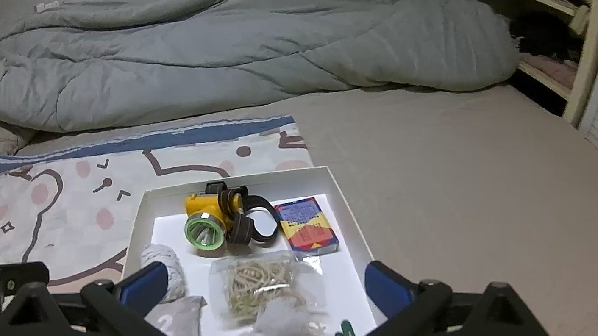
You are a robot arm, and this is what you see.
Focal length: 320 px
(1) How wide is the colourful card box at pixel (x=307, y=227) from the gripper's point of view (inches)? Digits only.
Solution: 2.4
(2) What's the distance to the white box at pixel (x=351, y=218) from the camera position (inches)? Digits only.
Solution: 14.4
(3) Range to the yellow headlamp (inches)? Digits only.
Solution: 14.1
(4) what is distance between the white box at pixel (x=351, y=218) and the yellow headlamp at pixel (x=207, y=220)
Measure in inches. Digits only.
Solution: 6.7
